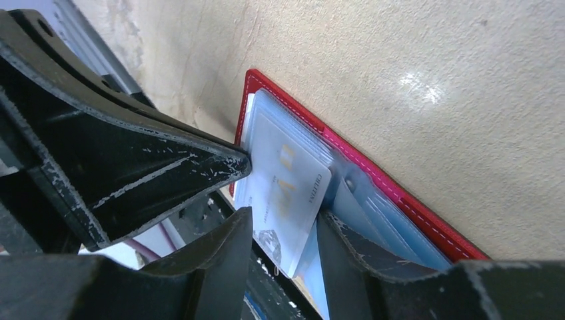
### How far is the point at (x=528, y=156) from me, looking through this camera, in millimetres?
80

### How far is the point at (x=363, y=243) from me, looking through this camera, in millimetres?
92

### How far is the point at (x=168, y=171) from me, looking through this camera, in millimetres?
146

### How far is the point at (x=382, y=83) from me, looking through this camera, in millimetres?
104

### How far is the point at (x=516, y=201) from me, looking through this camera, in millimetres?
86

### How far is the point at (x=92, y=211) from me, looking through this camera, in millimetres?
126

